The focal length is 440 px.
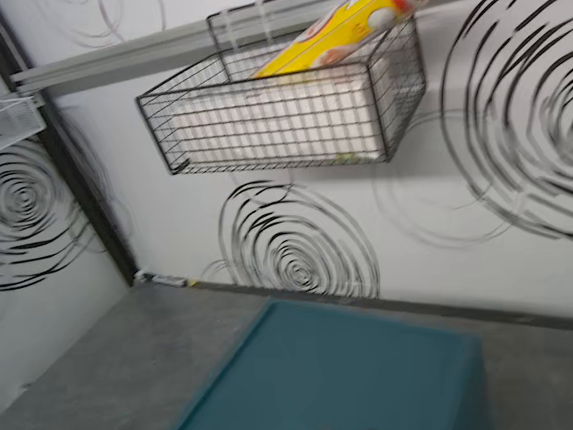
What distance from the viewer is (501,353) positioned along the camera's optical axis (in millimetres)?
516

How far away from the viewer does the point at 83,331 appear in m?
0.95

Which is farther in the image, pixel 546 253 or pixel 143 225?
pixel 143 225

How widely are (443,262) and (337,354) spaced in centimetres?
35.8

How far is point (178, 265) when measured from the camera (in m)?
0.95

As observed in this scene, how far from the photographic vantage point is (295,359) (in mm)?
321

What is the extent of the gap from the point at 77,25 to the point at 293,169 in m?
0.39

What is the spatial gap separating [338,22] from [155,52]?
36.3 centimetres

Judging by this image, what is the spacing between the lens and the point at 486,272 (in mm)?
577

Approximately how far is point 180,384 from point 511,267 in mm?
506

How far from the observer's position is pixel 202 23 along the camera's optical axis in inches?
22.62

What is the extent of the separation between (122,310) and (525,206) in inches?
29.79

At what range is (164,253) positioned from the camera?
955mm

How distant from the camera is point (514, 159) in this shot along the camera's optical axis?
0.49 m

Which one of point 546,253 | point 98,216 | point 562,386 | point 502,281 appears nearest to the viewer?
point 562,386

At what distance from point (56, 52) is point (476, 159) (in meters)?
0.69

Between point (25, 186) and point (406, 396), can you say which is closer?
point (406, 396)

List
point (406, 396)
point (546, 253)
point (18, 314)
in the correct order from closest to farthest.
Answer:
point (406, 396)
point (546, 253)
point (18, 314)

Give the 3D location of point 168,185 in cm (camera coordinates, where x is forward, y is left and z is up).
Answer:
(84.0, 21.0, 5.3)

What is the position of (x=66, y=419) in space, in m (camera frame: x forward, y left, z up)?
(0.717, 0.325, -0.287)

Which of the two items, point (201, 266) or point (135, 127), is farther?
point (201, 266)

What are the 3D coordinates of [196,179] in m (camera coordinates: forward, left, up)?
(0.796, 0.152, 0.060)

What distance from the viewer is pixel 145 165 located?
839 mm
